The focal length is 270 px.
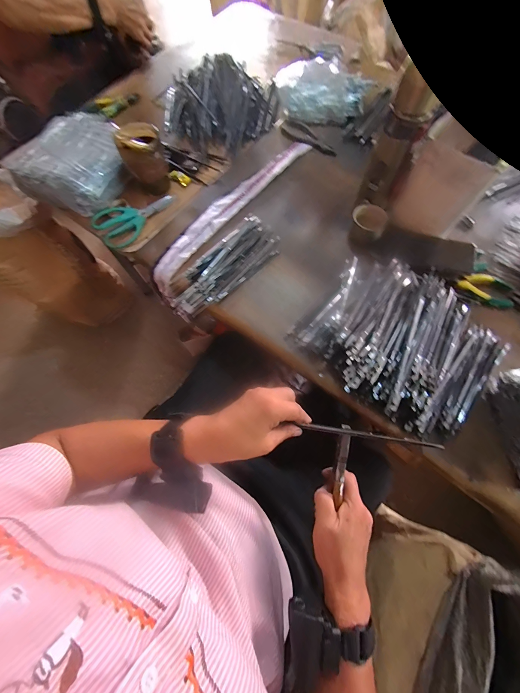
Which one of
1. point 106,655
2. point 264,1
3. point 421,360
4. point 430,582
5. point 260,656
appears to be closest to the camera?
point 106,655

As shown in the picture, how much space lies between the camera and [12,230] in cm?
74.1

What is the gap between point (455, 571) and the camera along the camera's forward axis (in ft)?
1.448

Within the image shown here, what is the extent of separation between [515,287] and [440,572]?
518 millimetres

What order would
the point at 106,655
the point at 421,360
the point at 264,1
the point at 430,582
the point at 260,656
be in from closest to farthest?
the point at 106,655
the point at 260,656
the point at 421,360
the point at 430,582
the point at 264,1

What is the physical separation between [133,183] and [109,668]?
728 millimetres

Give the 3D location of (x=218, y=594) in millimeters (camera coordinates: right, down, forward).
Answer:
(-40, 239, 256)

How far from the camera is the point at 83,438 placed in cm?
29.7

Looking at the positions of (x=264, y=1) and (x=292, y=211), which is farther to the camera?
(x=264, y=1)

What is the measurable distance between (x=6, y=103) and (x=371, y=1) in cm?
161.0

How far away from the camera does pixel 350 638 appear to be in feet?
0.854

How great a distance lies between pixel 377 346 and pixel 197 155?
2.043ft

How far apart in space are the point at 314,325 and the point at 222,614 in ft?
1.260

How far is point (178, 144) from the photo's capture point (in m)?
0.659

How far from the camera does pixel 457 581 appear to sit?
429 mm

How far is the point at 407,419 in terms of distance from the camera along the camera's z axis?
1.322ft

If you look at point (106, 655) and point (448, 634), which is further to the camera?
point (448, 634)

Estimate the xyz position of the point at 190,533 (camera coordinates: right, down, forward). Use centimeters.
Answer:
(-7.4, 20.0, 28.5)

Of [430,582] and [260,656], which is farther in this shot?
[430,582]

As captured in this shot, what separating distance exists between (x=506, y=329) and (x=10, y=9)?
45.74 inches

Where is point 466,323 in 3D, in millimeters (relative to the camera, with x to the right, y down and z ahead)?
(346, -39, 447)

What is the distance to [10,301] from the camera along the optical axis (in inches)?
46.30

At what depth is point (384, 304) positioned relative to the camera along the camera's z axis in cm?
42.7
